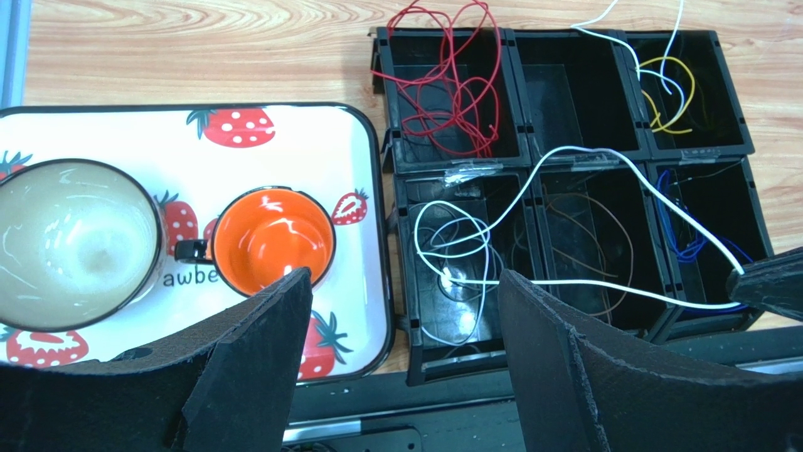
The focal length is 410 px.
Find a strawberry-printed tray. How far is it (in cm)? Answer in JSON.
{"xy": [283, 122], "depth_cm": 40.6}
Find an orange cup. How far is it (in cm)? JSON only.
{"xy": [271, 240], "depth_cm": 37.3}
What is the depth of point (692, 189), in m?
0.455
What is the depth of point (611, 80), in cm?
40.5
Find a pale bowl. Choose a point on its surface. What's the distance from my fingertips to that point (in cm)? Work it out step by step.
Where the fingertips would meet: at (405, 281), depth ≈ 14.9 cm
Pale bowl: at (75, 245), depth ≈ 34.1 cm
Forward = object depth - fingertip depth = 34.1 - 14.9 = 19.2 cm
Right of the fingertips ≈ -28.0 cm
Down from the fingertips ≈ -0.6 cm
Distance = √(forward² + right² + down²) = √(19.2² + (-28.0)² + (-0.6)²) = 34.0 cm
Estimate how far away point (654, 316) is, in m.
0.373
